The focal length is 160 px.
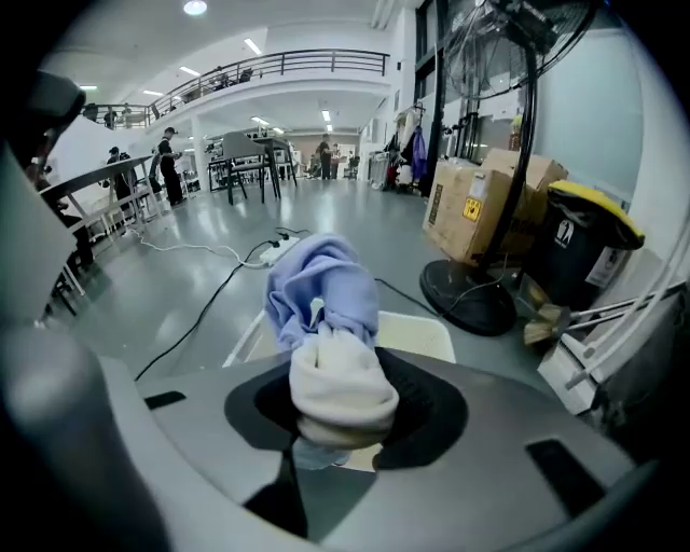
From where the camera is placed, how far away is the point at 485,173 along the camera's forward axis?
0.50m

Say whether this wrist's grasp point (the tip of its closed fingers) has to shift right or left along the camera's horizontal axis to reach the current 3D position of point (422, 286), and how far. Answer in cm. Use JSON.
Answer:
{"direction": "right", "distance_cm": 29.6}

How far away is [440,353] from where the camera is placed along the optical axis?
0.26 m

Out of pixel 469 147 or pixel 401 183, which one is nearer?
pixel 469 147

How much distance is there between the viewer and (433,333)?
288 mm

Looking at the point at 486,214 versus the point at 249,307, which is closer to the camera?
the point at 249,307

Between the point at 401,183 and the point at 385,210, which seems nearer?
the point at 385,210

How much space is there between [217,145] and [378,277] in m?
6.07

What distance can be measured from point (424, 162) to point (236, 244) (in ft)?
9.05

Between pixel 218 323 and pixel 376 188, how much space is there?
10.263ft

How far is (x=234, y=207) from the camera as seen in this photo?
1565 mm

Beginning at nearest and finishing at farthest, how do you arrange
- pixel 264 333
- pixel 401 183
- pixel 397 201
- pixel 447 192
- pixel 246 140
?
pixel 264 333, pixel 447 192, pixel 246 140, pixel 397 201, pixel 401 183

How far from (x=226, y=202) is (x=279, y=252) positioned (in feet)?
6.58

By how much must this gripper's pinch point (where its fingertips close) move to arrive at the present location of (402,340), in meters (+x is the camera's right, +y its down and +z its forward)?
(0.120, 0.089, 0.205)

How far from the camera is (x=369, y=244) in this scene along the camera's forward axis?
888mm

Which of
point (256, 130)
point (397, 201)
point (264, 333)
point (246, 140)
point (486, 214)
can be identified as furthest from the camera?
point (256, 130)

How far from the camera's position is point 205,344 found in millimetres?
345

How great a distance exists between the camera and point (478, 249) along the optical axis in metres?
0.68

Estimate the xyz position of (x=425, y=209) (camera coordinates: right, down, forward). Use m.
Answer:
(0.910, -0.725, 1.746)

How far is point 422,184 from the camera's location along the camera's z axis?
254.2 centimetres

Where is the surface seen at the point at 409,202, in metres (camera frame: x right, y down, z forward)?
(0.840, -0.950, 2.063)

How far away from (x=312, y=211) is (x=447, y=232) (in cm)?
108.3

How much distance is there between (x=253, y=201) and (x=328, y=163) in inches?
153.18

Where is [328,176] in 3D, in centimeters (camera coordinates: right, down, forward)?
(-63.9, -309.2, 484.3)

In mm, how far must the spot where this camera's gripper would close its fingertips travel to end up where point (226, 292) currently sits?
598

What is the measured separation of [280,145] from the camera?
1.93m

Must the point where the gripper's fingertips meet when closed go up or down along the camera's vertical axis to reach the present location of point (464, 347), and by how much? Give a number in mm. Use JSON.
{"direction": "down", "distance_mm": 169}
